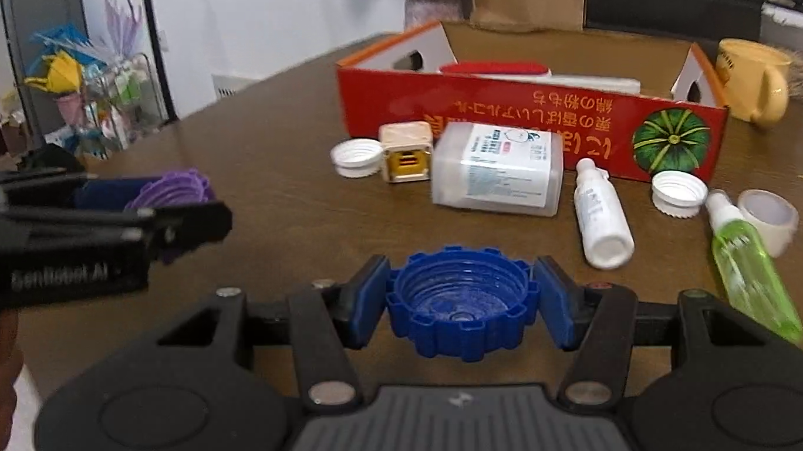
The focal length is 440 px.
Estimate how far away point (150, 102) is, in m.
1.57
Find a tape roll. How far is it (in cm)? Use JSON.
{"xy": [766, 211], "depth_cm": 24.6}
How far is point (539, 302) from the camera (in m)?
0.12
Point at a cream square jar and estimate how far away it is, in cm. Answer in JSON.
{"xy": [405, 152], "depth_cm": 32.7}
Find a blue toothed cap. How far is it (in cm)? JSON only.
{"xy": [461, 302], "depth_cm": 12.8}
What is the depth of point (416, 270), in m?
0.13
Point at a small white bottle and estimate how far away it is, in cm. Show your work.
Position in the image: (602, 217)
Endpoints: (577, 219), (622, 207)
Apparent size = √((622 − 577)² + (219 − 207)²) = 47 px
Real size ≈ 2.8 cm
Distance = focal length × real size ÷ apparent size = 440 × 2.8 ÷ 47 = 26.2 cm
